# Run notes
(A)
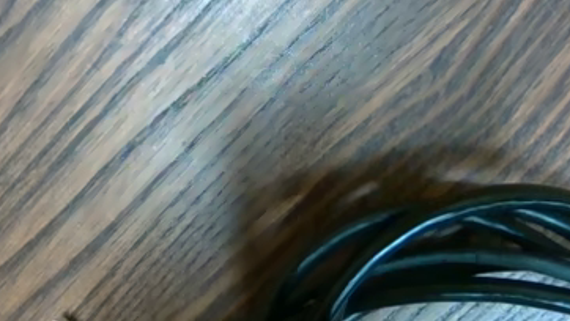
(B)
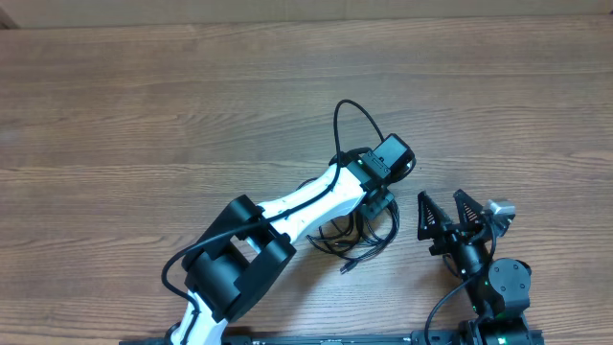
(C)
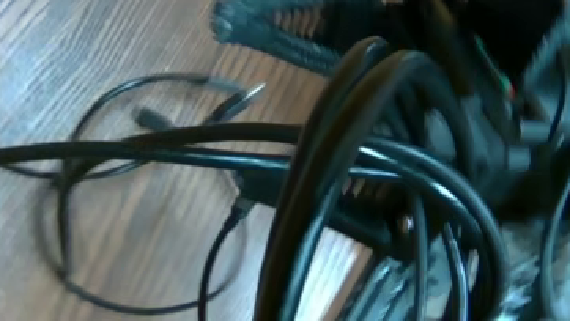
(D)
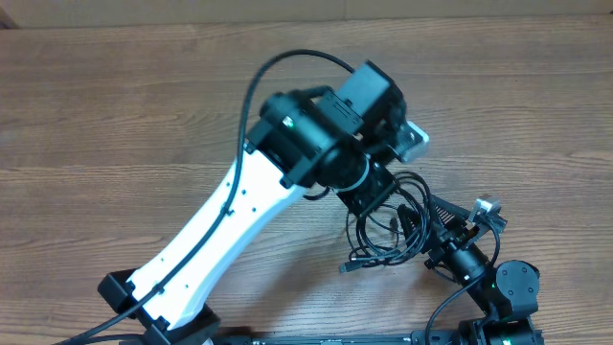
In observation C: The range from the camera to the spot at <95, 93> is 36.5cm.
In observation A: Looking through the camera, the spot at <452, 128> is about 10.8cm away.
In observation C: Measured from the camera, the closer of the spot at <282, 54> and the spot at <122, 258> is the spot at <282, 54>.
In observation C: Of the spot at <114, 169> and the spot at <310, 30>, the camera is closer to the spot at <310, 30>.
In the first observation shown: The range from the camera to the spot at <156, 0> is 10.8cm.
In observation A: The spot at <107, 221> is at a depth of 11.2cm.
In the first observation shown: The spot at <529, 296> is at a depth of 9.8cm.
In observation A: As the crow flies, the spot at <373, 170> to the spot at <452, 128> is 1.8cm.
